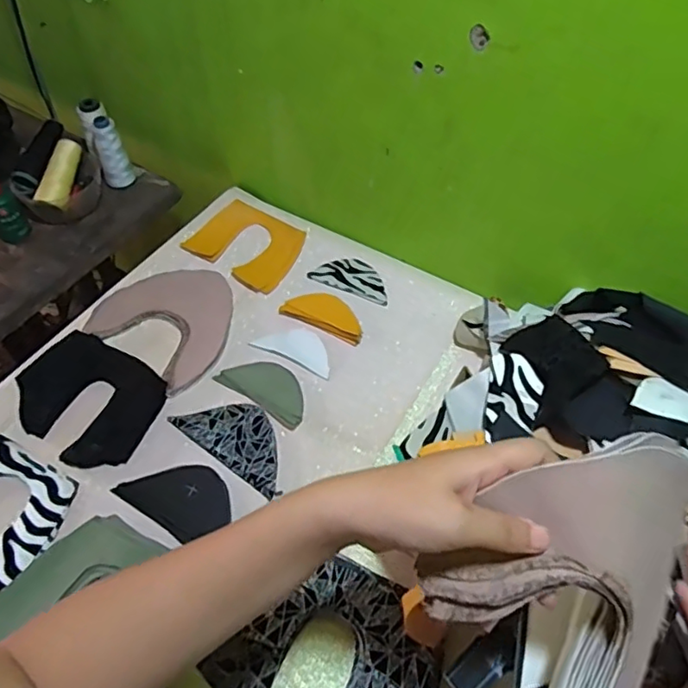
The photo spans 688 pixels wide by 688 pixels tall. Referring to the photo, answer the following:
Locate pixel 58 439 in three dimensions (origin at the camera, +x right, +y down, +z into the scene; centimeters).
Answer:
(-31.2, 10.2, 65.7)

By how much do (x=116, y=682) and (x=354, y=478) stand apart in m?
0.157

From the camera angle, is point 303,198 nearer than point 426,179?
No

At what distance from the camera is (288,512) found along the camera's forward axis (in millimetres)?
320

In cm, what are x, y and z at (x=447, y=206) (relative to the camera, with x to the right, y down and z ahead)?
(12.9, -17.2, 70.7)

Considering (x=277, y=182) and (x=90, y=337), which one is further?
(x=277, y=182)

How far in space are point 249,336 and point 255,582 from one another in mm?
439

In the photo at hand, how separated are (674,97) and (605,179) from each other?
101 mm

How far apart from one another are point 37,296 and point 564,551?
0.736 meters

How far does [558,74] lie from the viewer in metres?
0.519

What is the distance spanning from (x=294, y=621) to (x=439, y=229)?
47.4 cm

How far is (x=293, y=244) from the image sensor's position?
2.700 ft

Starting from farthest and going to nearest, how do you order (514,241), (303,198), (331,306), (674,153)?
1. (303,198)
2. (331,306)
3. (514,241)
4. (674,153)

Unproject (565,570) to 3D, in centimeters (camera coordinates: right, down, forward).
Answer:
(11.3, 11.3, 30.9)

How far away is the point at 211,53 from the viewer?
73.1cm

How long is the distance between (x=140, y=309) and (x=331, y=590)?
412 mm

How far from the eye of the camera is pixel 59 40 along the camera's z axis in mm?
882

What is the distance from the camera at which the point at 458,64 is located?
0.561 metres

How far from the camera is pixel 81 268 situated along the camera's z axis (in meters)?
0.844

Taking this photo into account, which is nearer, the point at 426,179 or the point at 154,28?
the point at 426,179

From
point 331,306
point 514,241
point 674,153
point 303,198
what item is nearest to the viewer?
point 674,153

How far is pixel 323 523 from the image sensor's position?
0.315 metres

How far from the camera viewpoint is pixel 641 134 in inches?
20.20
